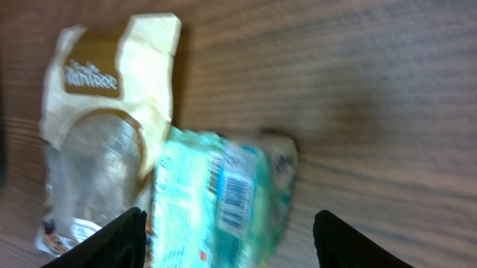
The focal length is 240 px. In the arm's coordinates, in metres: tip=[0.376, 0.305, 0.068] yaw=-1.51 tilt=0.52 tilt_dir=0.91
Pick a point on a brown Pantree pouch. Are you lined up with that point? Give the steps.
Brown Pantree pouch: at (105, 125)
Where the gripper would land: (256, 200)
Offset right in the image ≈ -0.130 m
Offset up in the image ≈ 0.031 m
Image right, in the arm's axes = (cos(yaw), sin(yaw)) = (cos(-1.51), sin(-1.51)) = (0.061, -0.998)
Image up, in the arm's axes = (-sin(yaw), cos(yaw)) = (0.998, 0.061)
Move = offset right × image right + offset up × image up = -0.130 × (0.061, -0.998) + 0.031 × (0.998, 0.061) = (0.023, 0.132) m
Target = tip + move = (0.376, 0.305) + (0.023, 0.132) = (0.399, 0.437) m
Length of the move = √(0.023² + 0.132²) = 0.134 m
Lined up (within 0.02 m)? 0.134 ≥ 0.02, so no
